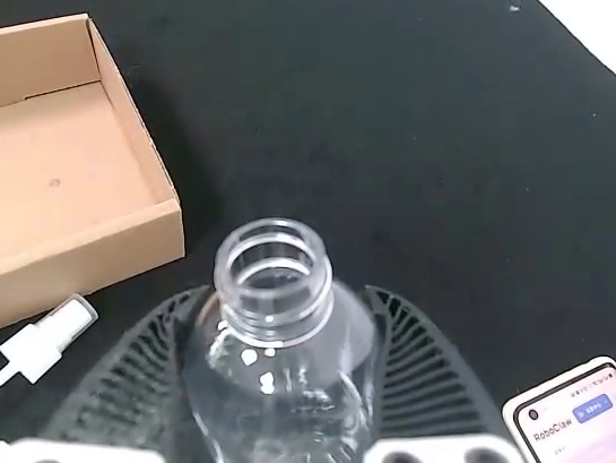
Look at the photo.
[request] Could you estimate how far pixel 590,434 is from the camera? Reply in plain English.
[reply] 26.2 centimetres or so.
[request] Estimate how far from the lens pixel 129,20 is. Reply in plain English.
[reply] It's roughly 34.5 centimetres from the lens.
[request] Find the depth of pixel 244,91. Reply in plain English.
[reply] About 33.2 centimetres.
